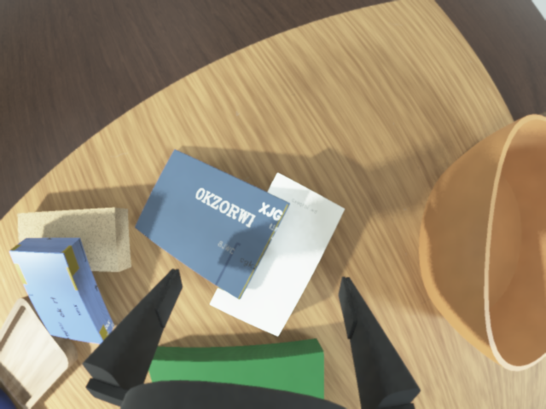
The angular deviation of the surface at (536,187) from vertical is 13°.
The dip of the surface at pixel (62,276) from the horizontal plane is 23°.
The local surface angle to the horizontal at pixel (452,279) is 82°.
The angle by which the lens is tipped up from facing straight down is 5°.
